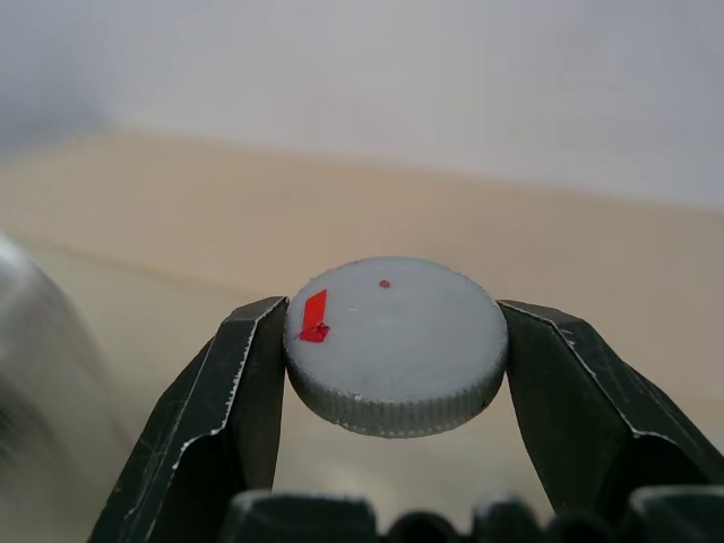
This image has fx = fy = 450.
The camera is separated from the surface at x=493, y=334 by 9 cm.
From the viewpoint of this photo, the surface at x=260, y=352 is 8 cm away.
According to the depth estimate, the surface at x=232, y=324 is 8 cm from the camera.
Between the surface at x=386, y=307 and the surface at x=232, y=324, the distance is 3 cm.
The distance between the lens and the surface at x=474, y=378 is 8 cm.
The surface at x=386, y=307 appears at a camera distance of 10 cm.
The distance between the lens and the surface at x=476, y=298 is 10 cm.
